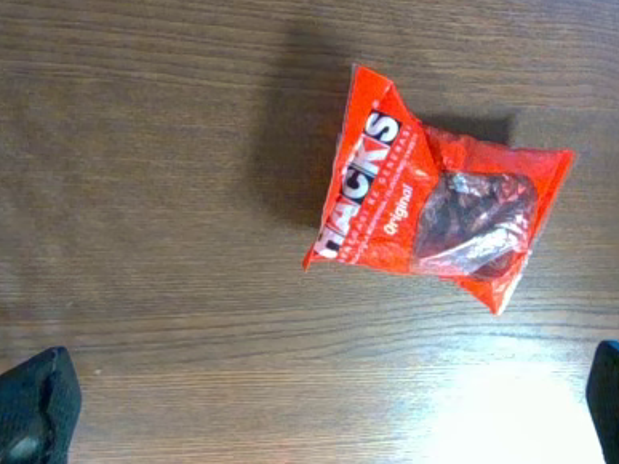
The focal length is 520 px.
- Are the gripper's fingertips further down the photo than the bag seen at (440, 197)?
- Yes.
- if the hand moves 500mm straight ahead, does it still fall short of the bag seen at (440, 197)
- No.
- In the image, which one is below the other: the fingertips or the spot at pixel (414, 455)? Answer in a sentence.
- In the image, the spot at pixel (414, 455) is below the fingertips.
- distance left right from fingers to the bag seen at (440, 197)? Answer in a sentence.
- Lining my fingers up with the bag seen at (440, 197) takes a sideways move of 0.060m right.
